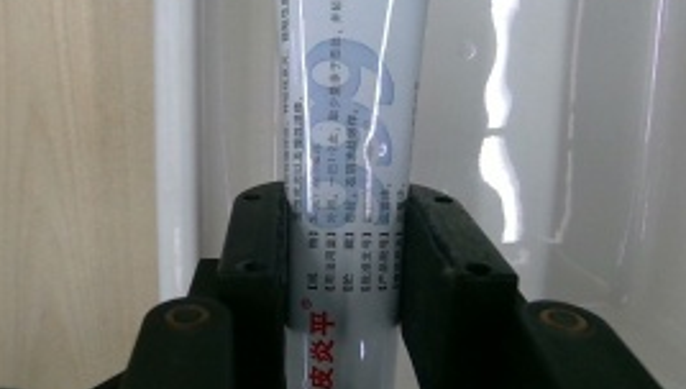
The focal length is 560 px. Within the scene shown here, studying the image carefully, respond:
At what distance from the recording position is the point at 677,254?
0.822 feet

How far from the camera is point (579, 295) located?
24.9 centimetres

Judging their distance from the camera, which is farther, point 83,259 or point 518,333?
point 83,259

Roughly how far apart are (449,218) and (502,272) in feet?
0.05

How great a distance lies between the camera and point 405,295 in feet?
0.31

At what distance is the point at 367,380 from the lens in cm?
9.7

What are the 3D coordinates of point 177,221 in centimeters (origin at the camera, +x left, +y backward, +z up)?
(6.9, -22.7, -1.1)

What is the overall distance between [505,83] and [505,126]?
0.057 feet

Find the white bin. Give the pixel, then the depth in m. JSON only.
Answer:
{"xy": [641, 136], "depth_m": 0.240}

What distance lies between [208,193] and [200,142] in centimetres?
2.1

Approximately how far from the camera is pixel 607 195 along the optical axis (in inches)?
9.58

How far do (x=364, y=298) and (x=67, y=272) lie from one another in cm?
17.9

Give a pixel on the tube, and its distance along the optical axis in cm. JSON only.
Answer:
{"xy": [357, 136], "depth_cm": 8.8}

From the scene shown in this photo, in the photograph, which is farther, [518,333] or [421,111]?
[421,111]

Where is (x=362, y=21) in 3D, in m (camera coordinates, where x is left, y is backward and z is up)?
(-0.003, -0.085, 0.026)

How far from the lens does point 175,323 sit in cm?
6.7

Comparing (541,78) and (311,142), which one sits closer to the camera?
(311,142)

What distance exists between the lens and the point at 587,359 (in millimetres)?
66

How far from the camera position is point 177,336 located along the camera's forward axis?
6.5 centimetres
